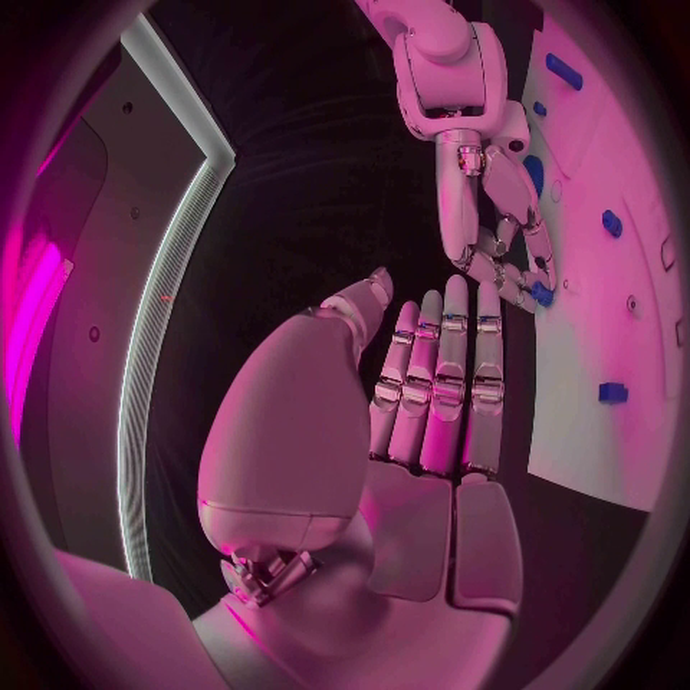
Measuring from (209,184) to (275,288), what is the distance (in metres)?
1.147

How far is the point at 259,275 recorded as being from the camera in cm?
80.7

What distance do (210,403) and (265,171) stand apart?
1.126 metres

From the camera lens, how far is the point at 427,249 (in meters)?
0.608

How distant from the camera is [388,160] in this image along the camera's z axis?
0.725 m

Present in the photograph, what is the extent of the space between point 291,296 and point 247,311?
0.224m

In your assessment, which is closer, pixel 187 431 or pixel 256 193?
pixel 187 431

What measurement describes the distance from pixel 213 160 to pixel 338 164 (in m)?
1.163

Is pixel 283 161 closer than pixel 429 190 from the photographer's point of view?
No

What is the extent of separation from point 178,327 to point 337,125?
4.407 feet

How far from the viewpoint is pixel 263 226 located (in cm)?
87.4

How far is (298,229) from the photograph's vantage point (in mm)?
793

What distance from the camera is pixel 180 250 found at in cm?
97.6

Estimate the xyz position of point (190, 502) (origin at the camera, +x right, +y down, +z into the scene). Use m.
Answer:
(-0.776, 0.624, 0.666)

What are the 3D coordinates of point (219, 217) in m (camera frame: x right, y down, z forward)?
(-0.865, -0.693, 1.062)

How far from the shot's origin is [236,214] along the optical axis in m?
0.991

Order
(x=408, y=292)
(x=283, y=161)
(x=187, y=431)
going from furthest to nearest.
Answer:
(x=283, y=161) > (x=187, y=431) > (x=408, y=292)

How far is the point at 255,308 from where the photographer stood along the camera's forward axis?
777 mm

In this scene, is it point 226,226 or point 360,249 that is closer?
point 360,249

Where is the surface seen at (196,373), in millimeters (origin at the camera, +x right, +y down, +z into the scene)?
(-756, 111, 814)

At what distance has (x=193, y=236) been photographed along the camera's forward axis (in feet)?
3.429

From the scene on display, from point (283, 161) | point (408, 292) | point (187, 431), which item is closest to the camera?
point (408, 292)

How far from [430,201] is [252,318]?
80.5cm
